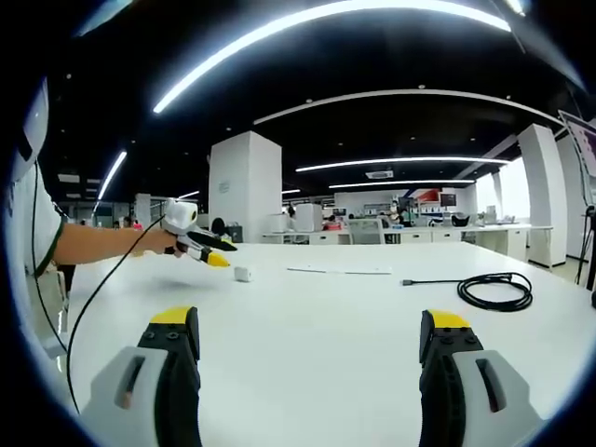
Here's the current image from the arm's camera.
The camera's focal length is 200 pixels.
Do you think point column 424, row 232 or point column 435, row 285 is closer to the camera? point column 435, row 285
Which is nearest the camera out of point column 234, row 223 and point column 178, row 94? point column 178, row 94
which one closer to camera, point column 263, row 224 or point column 438, row 253? point column 438, row 253
Where along the depth axis is point column 354, row 177, counting from the camera? about 17.2 feet
How much is the distance from point column 435, row 285 to point column 178, row 94? about 9.5 feet
